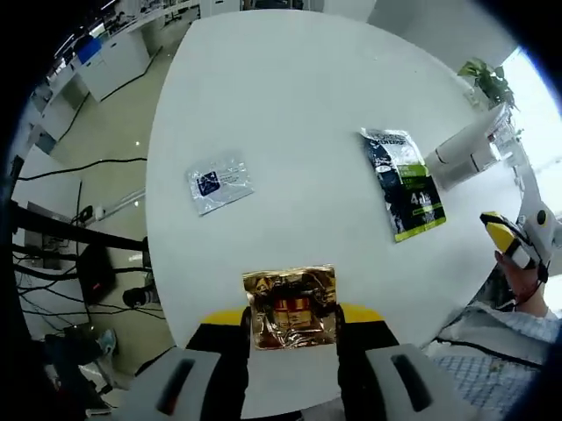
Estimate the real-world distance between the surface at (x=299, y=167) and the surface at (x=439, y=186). 23.6 centimetres
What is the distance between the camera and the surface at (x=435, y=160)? 20.8 centimetres
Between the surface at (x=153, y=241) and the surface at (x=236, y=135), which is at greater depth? The surface at (x=236, y=135)
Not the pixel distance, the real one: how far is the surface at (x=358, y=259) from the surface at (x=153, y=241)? 22.2 centimetres
